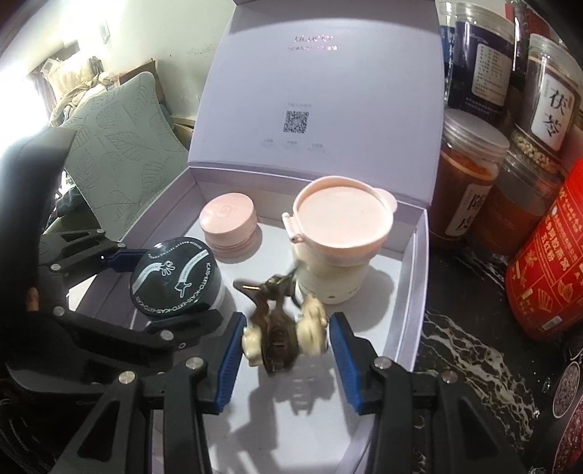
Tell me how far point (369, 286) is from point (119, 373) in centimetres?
17.4

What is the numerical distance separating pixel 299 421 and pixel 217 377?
0.09 m

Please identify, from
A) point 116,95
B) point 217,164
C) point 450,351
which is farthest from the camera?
point 116,95

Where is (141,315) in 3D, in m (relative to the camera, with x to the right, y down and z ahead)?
(-0.139, 0.070, 0.176)

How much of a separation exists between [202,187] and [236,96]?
4.02 inches

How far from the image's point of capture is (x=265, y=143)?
0.603 feet

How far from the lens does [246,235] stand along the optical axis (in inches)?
7.76

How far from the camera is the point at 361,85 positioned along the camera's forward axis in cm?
14.8

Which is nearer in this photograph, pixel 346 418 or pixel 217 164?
pixel 346 418

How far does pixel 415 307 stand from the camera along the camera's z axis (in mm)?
114

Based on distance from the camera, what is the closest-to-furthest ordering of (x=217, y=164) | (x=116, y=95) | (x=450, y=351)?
(x=450, y=351), (x=217, y=164), (x=116, y=95)

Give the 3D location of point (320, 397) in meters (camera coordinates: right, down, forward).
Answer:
(0.020, 0.104, 0.127)

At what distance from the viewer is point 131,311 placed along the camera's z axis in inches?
6.93

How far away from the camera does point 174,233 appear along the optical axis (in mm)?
220

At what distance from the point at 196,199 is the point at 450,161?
0.795 ft

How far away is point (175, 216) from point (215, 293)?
0.11 metres

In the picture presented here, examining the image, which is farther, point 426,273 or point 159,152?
point 159,152

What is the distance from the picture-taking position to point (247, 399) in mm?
129

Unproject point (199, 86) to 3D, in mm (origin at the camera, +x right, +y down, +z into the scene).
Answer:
(-303, -513, 626)

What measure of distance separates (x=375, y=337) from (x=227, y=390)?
117 mm

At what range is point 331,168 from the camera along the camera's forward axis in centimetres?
16.8

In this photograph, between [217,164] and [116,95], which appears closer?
[217,164]

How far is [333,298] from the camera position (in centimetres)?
15.6
